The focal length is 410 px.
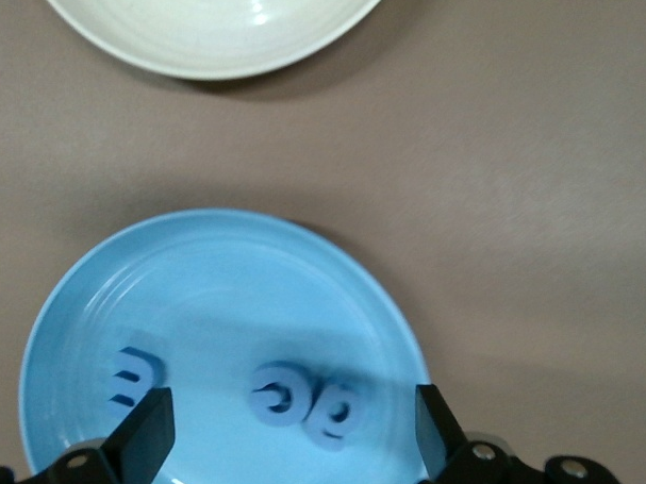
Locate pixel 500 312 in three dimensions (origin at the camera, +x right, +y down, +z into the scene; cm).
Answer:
(8.6, 3.4, 19.8)

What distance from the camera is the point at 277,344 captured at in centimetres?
20.6

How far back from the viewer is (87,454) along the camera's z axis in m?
0.105

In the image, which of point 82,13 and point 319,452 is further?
point 319,452

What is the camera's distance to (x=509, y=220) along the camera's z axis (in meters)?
0.193

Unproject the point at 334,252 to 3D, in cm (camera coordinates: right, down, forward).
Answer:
(0.5, 0.5, 18.2)

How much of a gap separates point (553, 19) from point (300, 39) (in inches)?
4.51

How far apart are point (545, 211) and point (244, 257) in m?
0.144

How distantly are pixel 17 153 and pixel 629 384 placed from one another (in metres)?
0.327

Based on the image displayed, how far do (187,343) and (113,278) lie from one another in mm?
49

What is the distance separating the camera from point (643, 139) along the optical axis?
0.185m

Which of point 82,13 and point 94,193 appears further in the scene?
point 94,193

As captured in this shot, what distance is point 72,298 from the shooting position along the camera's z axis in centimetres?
19.5

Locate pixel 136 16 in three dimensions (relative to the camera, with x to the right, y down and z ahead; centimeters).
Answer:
(-8.7, -10.5, 19.0)

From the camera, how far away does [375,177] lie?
197 millimetres

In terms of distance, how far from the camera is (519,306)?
0.197m

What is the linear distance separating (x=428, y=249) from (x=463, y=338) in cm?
4.7

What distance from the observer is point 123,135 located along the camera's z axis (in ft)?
0.675

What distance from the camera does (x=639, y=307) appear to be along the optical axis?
0.630 feet

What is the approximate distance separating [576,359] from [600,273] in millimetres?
43
